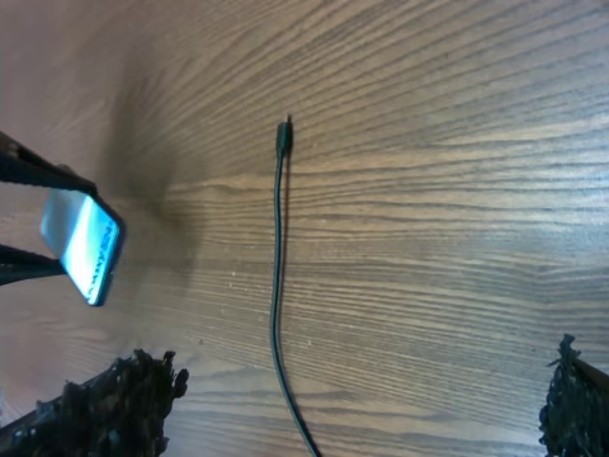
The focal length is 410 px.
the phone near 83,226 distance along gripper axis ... 24 cm.
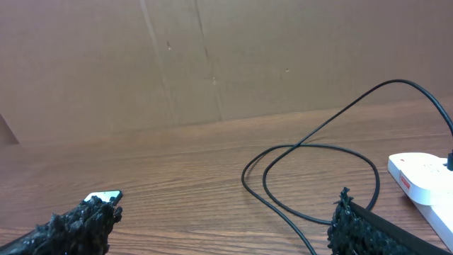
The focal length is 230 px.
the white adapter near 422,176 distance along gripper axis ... 15 cm.
